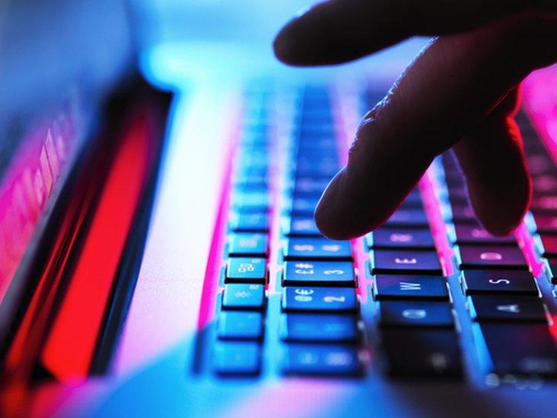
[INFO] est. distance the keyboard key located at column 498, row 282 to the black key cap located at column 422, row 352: 0.030 metres
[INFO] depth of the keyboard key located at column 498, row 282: 0.231 metres
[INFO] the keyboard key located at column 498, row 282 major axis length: 0.015 metres
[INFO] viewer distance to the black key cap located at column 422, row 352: 0.210 metres
